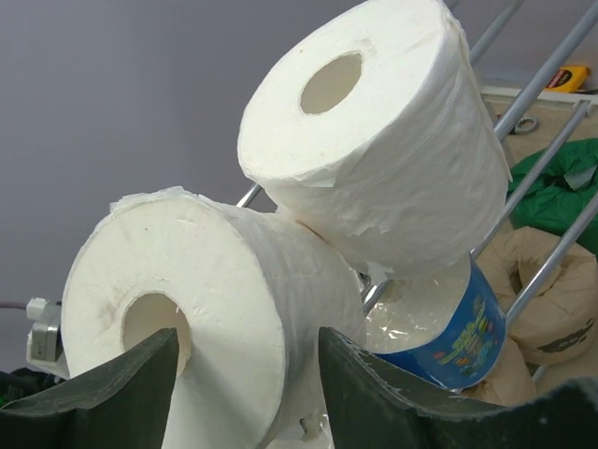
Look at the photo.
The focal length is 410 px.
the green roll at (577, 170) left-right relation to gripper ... Right.
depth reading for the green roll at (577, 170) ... 392 mm.
